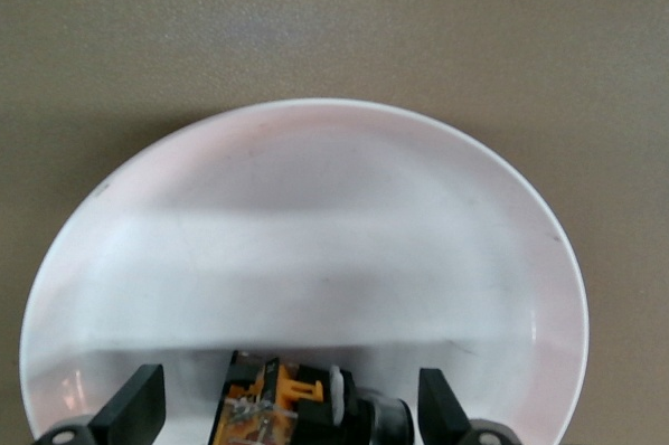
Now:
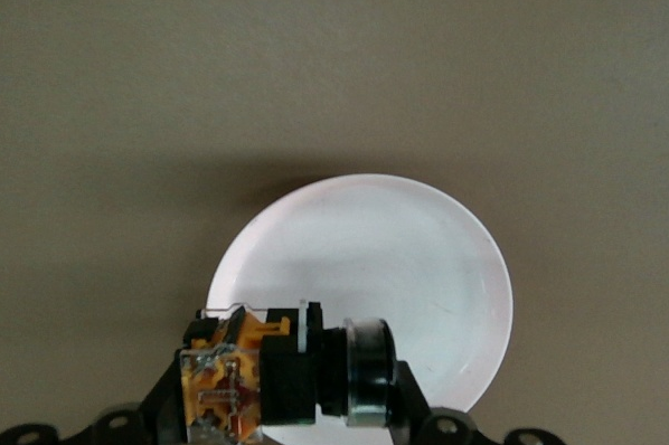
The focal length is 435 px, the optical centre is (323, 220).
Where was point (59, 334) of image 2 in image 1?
out of view
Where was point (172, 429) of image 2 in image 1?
on the gripper
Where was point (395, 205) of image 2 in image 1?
[388, 168]
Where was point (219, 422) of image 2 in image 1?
moved
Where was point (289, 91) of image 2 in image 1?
out of view
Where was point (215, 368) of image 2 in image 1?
moved
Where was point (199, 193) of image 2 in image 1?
[21, 136]
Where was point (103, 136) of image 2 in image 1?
out of view
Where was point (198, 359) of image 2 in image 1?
moved
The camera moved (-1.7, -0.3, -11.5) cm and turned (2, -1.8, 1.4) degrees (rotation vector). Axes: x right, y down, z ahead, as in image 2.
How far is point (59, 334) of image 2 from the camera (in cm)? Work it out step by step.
In image 1: out of view, so can't triangulate
Depth by eye ≈ 26.2 cm
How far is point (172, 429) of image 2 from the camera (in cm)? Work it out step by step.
In image 1: it moves with the camera, so can't triangulate
Depth by eye ≈ 12.9 cm
